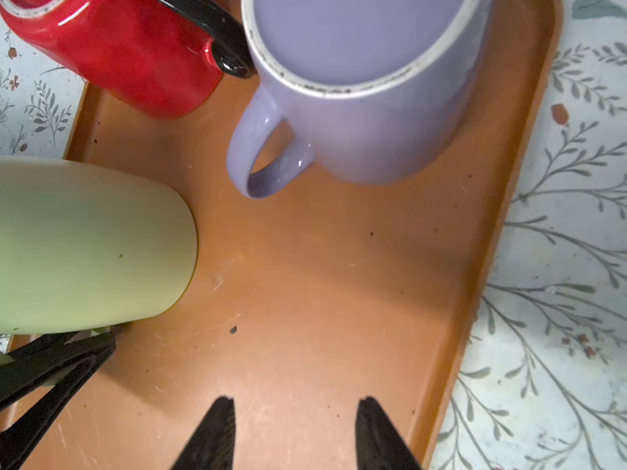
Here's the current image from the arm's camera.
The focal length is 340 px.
Question: Shifting the gripper to the camera's right: is that moving closer to the green mug @ (x=67, y=248)?
Answer: no

Question: If I crop a thin strip at a time from the left side, which of the green mug @ (x=67, y=248) or the purple mug @ (x=365, y=5) stays in the picture longer?
Answer: the purple mug

